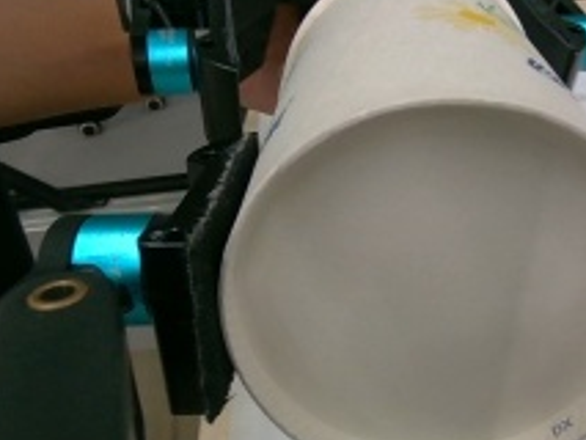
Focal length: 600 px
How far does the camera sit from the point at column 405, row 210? I'd estimate 7.2 centimeters.
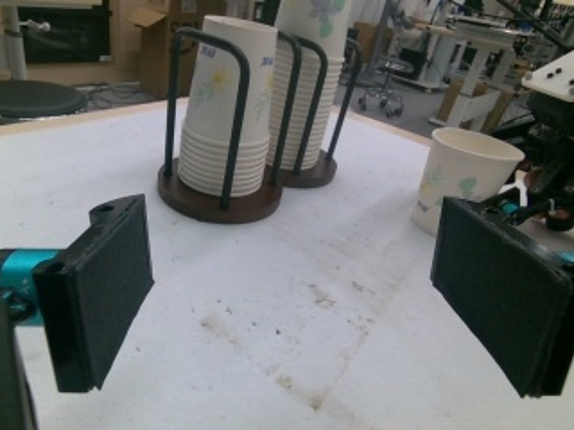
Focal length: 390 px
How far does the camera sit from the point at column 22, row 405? I'd estimate 4.2 centimeters.
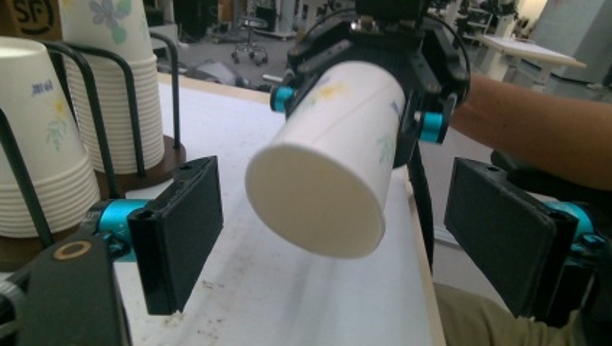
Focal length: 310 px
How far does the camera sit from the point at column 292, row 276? I'd estimate 24.6 centimeters.
